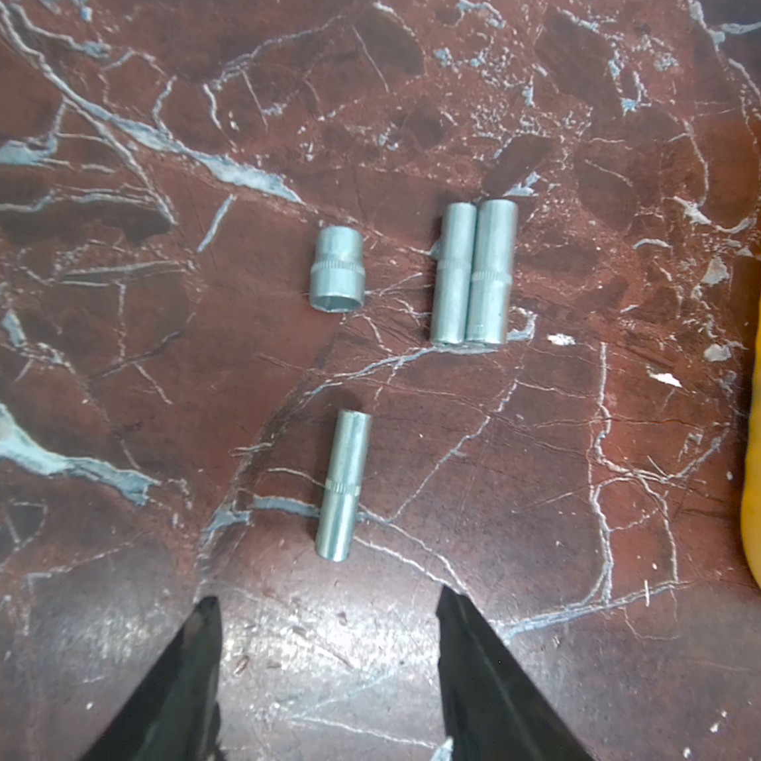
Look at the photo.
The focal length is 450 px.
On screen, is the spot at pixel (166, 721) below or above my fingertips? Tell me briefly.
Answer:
The spot at pixel (166, 721) appears below the fingertips in the image.
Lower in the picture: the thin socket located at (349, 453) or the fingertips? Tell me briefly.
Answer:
The fingertips are lower in the picture.
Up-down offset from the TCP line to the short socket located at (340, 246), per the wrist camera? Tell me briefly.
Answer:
Should be 5.5 cm up.
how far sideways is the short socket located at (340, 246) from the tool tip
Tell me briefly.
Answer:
About 0.3 cm right, I think.
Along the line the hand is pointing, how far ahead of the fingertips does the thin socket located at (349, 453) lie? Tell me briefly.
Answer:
I'd say 5.5 cm.
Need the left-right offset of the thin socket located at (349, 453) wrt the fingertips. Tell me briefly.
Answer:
It comes to 0.5 cm right.
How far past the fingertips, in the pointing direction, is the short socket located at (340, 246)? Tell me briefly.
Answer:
About 8.0 cm, forward only.
